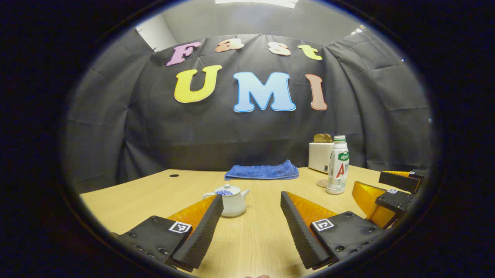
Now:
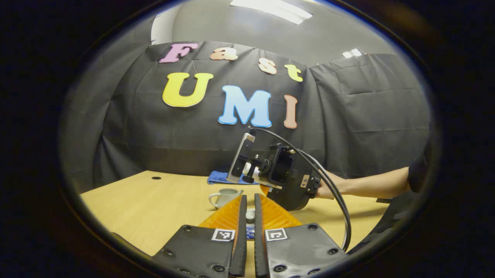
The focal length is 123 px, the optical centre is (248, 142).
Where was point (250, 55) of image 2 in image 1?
[257, 41]
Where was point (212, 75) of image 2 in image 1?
[220, 66]
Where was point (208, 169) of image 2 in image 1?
[229, 163]
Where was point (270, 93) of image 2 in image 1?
[288, 74]
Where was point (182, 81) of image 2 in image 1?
[191, 77]
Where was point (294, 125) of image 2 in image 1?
[323, 106]
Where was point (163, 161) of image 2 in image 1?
[182, 158]
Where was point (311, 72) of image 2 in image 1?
[329, 50]
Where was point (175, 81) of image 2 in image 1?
[184, 79]
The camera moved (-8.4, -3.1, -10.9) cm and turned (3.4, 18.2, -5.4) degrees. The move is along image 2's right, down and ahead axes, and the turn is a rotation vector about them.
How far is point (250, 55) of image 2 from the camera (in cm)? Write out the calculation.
Same point in image 1: (257, 41)
Lens distortion: too large to triangulate
Estimated depth ~ 89.3 cm
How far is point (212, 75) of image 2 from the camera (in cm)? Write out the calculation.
Same point in image 1: (220, 66)
Lens distortion: too large to triangulate
Estimated depth ~ 75.2 cm
